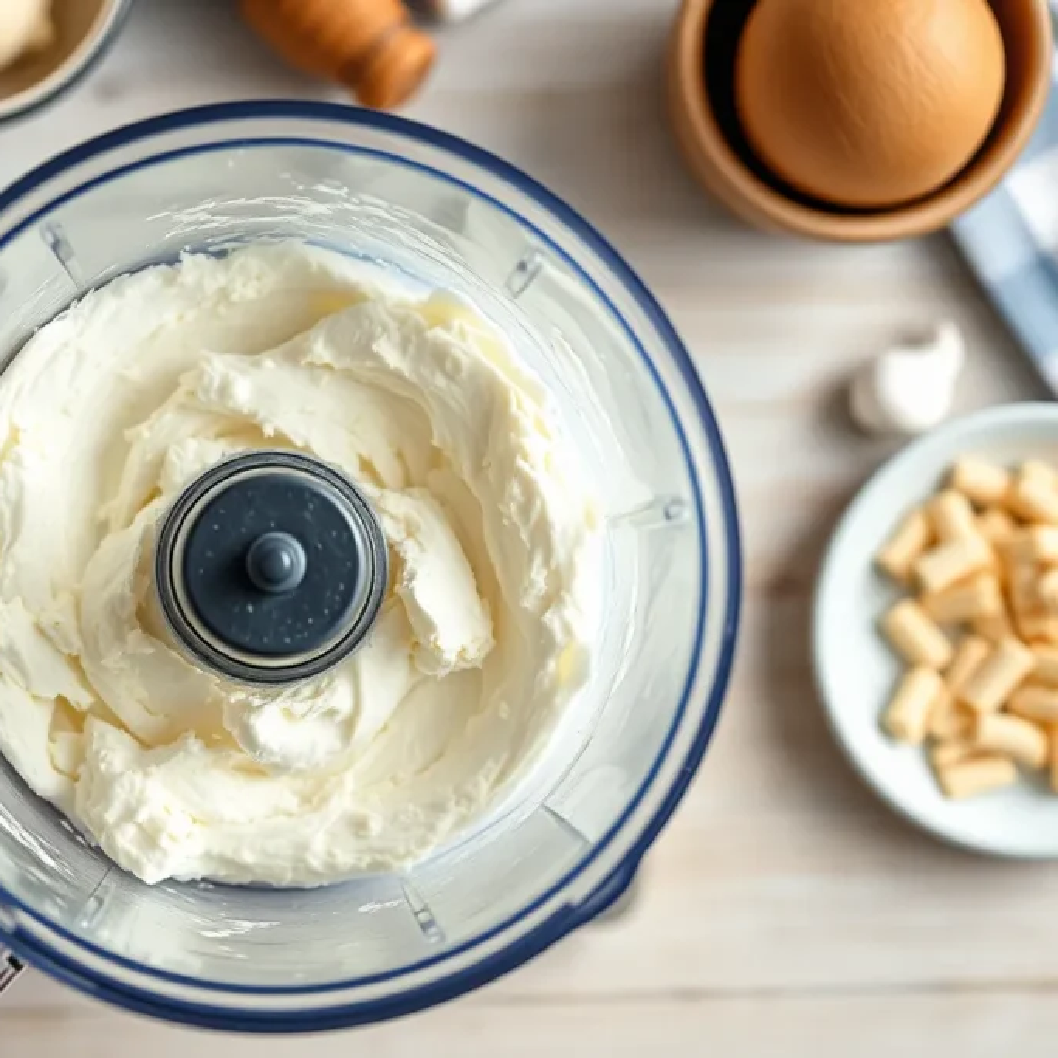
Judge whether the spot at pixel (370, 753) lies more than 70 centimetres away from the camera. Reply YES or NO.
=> NO
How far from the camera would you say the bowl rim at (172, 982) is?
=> 45.6 centimetres
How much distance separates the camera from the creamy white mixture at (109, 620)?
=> 46.2 centimetres
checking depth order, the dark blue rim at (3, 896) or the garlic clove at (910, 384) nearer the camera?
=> The dark blue rim
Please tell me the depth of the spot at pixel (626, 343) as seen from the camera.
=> 47.2 centimetres
